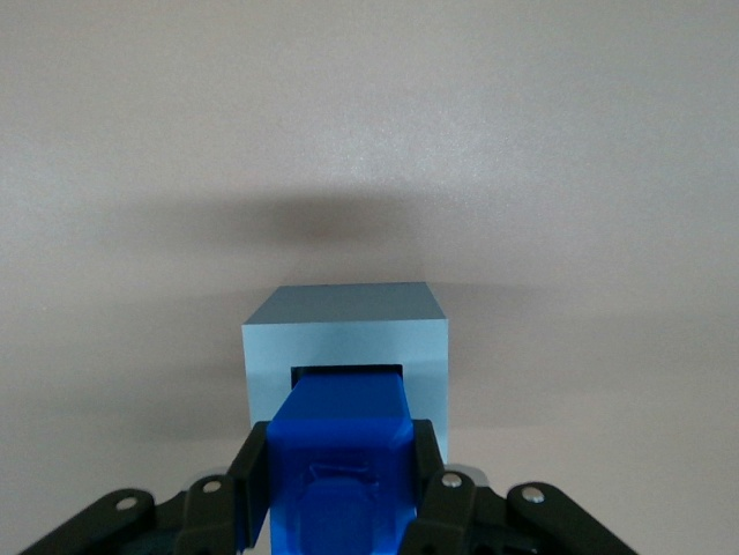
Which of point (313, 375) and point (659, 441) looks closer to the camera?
point (313, 375)

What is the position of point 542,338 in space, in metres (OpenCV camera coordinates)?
(0.105, 0.038, 0.278)

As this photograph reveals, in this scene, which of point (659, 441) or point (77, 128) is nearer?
point (77, 128)

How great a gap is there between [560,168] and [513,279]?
0.232 feet

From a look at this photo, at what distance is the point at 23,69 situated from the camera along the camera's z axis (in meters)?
0.247

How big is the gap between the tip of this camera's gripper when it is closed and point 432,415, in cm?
5.9

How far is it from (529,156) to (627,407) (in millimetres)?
174

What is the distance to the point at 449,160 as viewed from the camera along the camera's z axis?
259 mm

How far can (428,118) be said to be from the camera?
25.4 centimetres

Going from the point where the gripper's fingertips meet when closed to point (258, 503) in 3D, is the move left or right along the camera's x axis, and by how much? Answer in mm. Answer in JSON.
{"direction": "left", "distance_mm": 23}

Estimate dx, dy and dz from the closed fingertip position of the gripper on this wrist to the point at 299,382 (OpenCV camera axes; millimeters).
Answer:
(-21, -10, 29)

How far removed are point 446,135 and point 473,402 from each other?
0.546 feet

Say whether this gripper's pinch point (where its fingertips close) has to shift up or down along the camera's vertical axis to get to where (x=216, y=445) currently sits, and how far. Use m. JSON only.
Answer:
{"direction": "down", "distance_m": 0.056}

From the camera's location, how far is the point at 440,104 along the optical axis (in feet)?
0.830

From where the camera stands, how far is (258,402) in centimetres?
20.1

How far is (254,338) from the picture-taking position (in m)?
0.195

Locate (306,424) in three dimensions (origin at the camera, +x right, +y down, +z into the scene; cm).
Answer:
(-2.1, 4.6, 13.9)

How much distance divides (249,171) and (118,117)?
0.080 meters

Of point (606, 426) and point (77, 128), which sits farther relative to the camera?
point (606, 426)

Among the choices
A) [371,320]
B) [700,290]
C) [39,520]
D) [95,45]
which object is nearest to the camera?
[371,320]

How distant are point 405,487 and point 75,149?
0.259 m

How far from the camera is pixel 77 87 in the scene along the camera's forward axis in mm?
249

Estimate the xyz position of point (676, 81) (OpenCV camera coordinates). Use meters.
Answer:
(0.172, -0.112, 0.252)

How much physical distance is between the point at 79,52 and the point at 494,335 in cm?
29.1

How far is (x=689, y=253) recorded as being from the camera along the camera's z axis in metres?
0.270

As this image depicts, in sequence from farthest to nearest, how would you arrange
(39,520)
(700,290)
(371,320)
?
(39,520) > (700,290) > (371,320)

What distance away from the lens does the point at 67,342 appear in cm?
27.6
